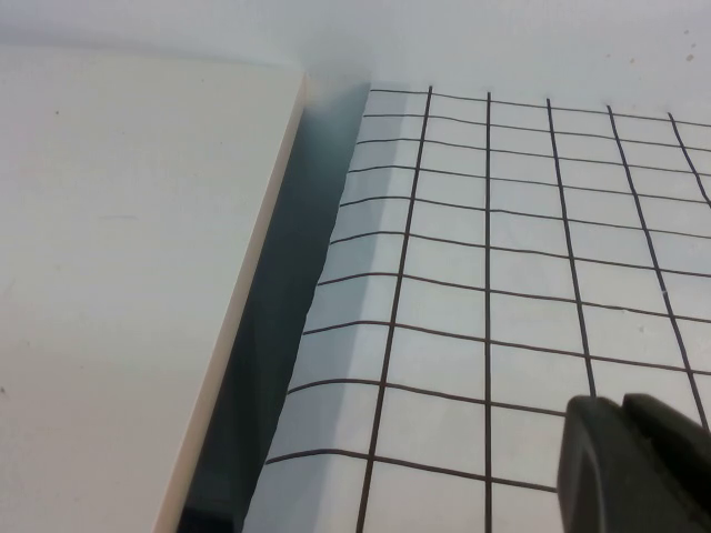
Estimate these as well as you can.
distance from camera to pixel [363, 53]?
approx. 58.8 cm
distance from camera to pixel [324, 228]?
approx. 69.0 cm
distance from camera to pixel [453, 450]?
approx. 32.9 cm
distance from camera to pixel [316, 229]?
approx. 69.1 cm
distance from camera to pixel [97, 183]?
approx. 45.1 cm
